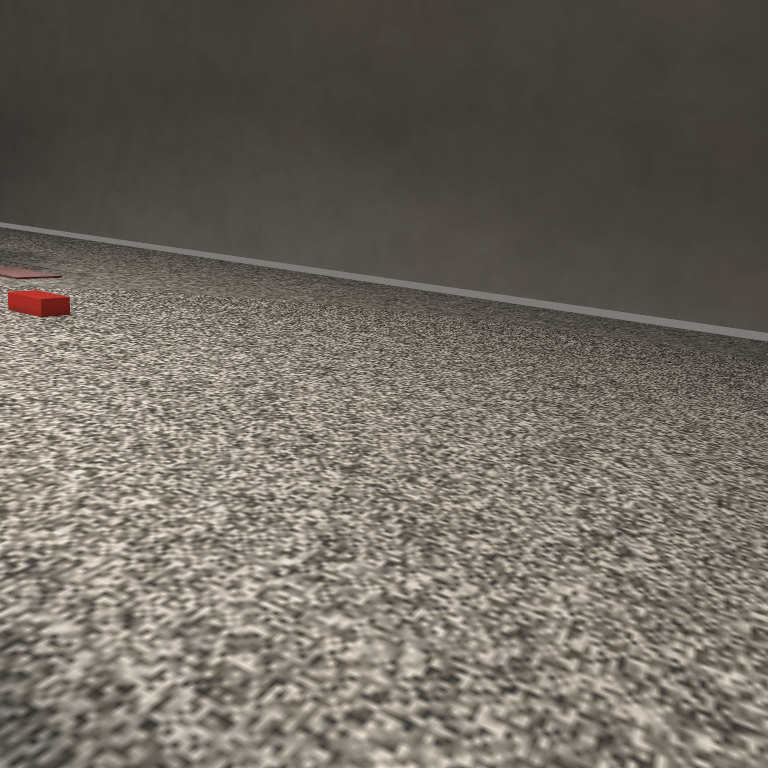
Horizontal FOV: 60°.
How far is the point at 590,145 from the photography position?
5.348 meters

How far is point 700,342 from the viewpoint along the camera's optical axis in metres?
4.100

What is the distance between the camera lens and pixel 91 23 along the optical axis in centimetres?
756.4

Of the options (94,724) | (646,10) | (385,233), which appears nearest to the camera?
(94,724)

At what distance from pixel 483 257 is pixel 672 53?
6.859 feet

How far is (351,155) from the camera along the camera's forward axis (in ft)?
20.806

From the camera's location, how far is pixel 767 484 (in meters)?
1.646

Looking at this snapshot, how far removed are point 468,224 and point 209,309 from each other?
124.54 inches

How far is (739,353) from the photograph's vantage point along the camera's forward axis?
3805 millimetres

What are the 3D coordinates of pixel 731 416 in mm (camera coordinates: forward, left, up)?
(2301, -1211, -113)

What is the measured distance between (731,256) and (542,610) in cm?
487.5

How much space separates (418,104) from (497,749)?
5994 mm

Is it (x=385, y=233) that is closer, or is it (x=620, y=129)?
(x=620, y=129)

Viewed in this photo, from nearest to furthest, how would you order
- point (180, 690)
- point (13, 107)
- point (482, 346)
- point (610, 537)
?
point (180, 690) → point (610, 537) → point (482, 346) → point (13, 107)

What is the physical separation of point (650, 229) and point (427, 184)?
198.6cm

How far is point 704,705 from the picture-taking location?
2.690 feet

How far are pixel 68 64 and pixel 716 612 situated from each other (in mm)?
9039

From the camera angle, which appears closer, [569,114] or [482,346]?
[482,346]

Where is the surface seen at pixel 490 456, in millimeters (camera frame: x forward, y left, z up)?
(1644, -265, -181)

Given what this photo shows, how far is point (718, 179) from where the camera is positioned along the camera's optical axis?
16.329ft

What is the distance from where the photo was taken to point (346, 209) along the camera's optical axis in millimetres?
6466

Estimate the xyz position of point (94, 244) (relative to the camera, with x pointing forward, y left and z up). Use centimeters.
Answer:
(683.4, 299.7, 144.4)

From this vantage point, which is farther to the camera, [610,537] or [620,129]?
[620,129]
